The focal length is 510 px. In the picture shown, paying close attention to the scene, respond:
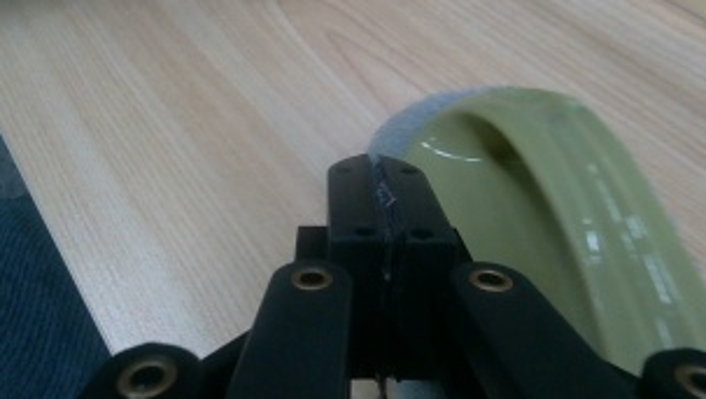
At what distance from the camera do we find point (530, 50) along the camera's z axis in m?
0.201

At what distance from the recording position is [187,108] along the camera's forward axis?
183 millimetres

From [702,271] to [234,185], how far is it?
0.472ft

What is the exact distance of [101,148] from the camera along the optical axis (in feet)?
0.568

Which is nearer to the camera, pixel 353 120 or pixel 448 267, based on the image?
pixel 448 267

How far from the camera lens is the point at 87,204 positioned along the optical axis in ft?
0.530

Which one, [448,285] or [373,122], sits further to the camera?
[373,122]

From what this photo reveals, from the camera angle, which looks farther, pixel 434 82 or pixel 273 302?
pixel 434 82

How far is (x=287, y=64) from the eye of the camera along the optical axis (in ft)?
0.641

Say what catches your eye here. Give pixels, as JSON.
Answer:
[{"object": "green dish", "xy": [576, 213]}]

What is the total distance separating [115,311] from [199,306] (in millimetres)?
24

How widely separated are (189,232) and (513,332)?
117 millimetres

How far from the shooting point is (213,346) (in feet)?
0.459

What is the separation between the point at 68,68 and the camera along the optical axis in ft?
0.633

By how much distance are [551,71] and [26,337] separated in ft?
0.715

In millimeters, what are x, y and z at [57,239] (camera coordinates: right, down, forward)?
(-94, 13, 155)

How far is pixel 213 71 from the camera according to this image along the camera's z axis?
193 mm

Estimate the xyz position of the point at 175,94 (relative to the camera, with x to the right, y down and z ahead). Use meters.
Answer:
(-0.067, -0.040, 0.186)
